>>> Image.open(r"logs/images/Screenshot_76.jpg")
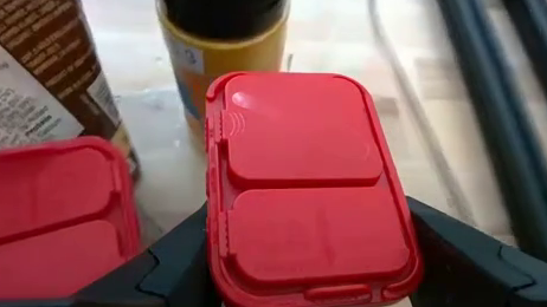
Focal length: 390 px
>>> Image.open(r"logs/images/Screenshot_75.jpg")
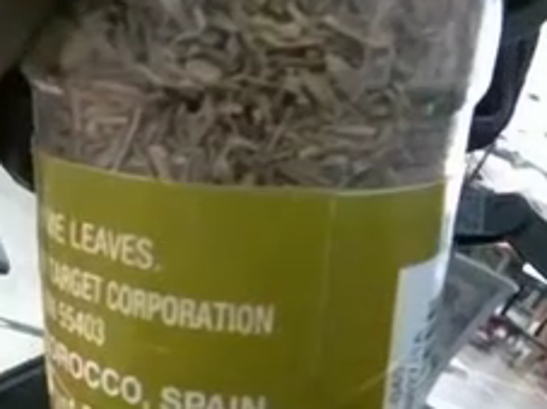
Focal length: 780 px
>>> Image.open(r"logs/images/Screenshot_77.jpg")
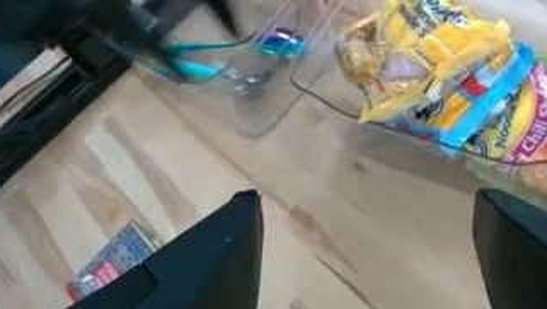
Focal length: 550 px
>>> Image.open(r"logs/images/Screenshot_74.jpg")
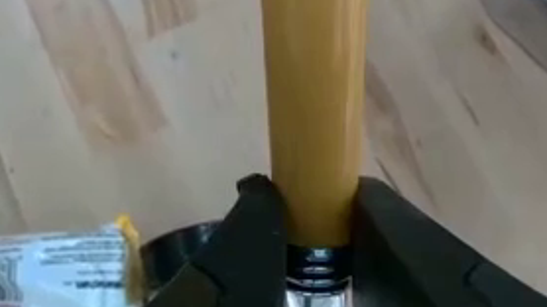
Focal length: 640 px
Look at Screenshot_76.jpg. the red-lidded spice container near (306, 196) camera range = 83 mm
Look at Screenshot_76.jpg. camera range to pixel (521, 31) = 269 mm
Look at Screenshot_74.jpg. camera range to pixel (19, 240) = 283 mm
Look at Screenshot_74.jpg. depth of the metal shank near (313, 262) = 105 mm
